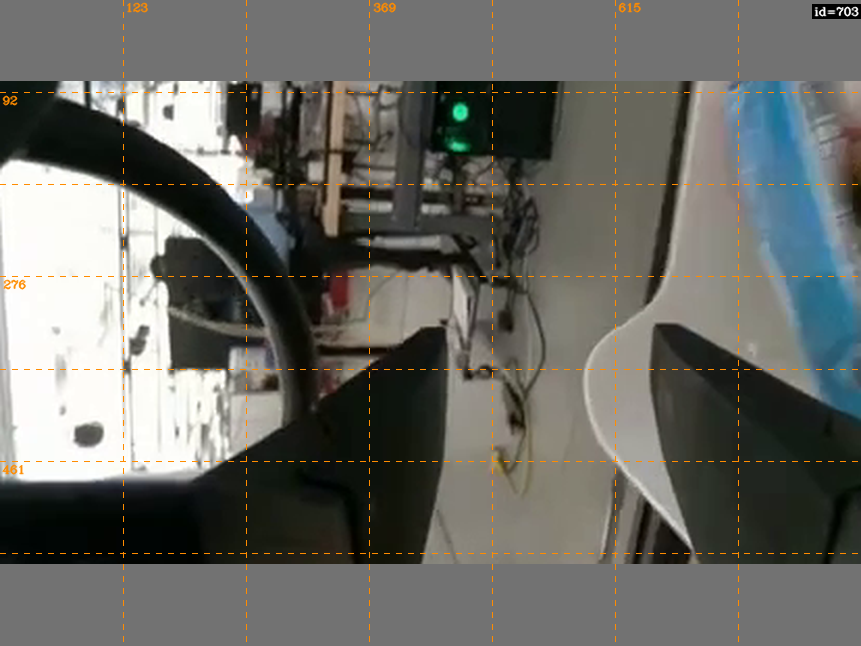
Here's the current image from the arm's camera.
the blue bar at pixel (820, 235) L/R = Right.
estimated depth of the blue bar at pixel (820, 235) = 0.172 meters.
